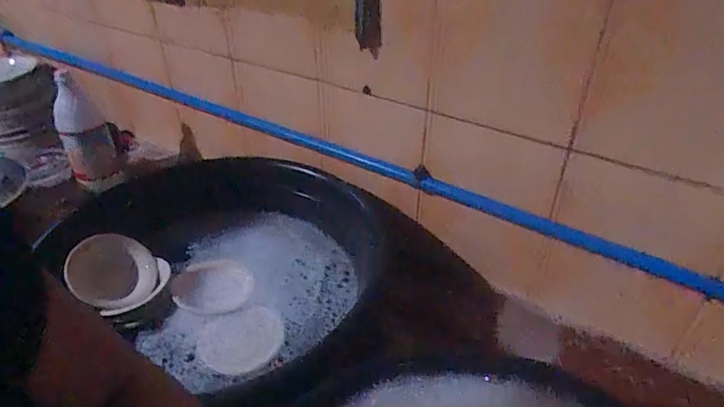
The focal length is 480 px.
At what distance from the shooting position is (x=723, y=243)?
559 mm

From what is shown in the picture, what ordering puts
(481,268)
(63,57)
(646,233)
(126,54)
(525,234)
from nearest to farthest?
1. (646,233)
2. (525,234)
3. (481,268)
4. (126,54)
5. (63,57)

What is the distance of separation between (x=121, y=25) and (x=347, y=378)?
0.838m

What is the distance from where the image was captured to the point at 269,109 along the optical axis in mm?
882

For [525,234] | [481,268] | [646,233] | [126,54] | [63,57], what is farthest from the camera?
[63,57]

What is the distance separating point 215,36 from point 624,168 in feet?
2.236

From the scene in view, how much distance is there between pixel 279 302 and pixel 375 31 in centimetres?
39.3

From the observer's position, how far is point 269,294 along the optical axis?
28.05 inches

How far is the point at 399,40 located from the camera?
0.609 meters

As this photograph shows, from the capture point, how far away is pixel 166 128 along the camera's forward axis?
1.057m

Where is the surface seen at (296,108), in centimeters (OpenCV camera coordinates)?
(-11.6, -16.9, 85.7)

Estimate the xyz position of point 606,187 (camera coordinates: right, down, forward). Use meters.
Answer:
(0.302, -0.019, 0.595)

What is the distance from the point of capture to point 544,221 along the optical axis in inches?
25.77

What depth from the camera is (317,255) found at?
0.762 m

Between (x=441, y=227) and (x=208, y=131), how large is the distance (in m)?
0.528

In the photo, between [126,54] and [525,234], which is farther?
[126,54]

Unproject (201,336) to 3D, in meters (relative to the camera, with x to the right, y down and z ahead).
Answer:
(-0.212, 0.175, 0.636)

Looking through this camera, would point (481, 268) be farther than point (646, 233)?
Yes

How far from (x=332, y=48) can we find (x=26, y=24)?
2.870 feet

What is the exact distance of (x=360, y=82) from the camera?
2.385 feet

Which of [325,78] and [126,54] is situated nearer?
[325,78]

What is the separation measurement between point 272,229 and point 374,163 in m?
0.226

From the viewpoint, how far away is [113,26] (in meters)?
0.961
